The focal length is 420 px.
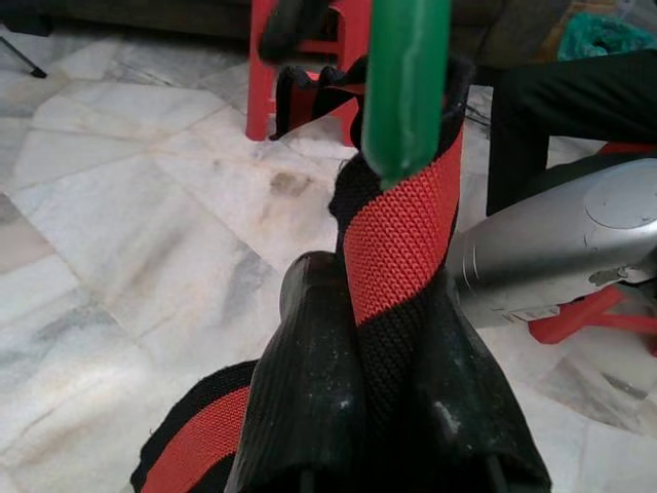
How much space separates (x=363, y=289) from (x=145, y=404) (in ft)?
2.803

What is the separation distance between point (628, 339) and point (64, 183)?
147.9cm

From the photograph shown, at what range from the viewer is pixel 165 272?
94.1 centimetres

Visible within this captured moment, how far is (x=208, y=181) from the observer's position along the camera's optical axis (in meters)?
1.114

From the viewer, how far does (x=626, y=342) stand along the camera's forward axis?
103.0cm

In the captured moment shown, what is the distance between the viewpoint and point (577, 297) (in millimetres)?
285

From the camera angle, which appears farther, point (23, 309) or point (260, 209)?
point (260, 209)

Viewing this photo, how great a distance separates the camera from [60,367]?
2.606ft

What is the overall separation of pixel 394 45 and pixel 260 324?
883mm

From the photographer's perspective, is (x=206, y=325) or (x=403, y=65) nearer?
(x=403, y=65)

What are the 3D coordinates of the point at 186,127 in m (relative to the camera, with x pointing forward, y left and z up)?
(1.211, 0.429, 0.344)

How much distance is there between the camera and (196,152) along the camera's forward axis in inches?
45.81

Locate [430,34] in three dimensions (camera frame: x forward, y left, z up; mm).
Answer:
(65, -16, 33)

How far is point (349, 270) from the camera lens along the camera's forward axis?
0.064m

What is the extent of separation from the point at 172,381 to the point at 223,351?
110 millimetres

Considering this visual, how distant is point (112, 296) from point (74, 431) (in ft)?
0.896

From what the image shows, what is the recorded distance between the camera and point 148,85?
4.230ft

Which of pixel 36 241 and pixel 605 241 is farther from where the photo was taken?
pixel 36 241

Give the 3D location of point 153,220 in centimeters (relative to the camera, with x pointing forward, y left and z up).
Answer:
(101.6, 44.1, 6.1)

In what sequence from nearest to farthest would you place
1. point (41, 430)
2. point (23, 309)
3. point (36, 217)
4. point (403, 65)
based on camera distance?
point (403, 65) < point (41, 430) < point (23, 309) < point (36, 217)

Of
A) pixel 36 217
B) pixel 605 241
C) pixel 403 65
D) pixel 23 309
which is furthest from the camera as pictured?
pixel 36 217

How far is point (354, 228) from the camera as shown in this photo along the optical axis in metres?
0.062

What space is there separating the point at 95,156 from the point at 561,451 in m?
1.314
